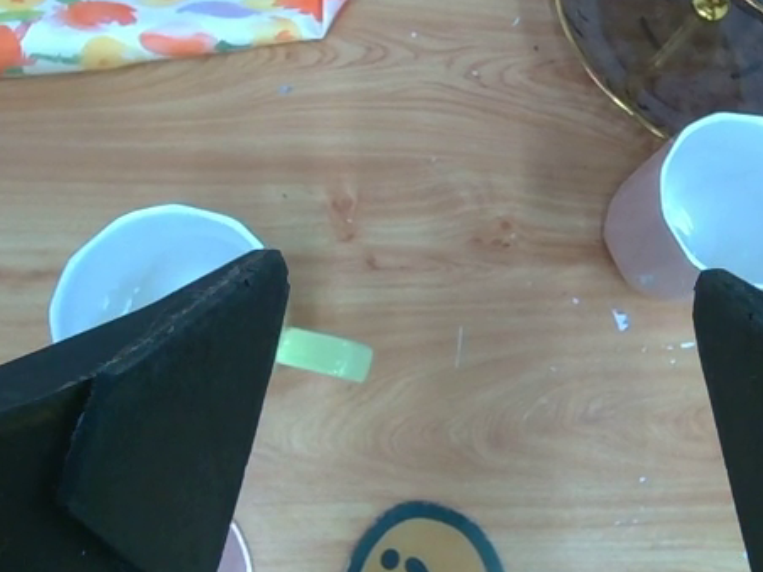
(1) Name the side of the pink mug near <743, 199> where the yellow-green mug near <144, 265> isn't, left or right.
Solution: right
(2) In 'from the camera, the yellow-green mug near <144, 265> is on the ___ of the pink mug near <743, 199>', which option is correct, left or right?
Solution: left
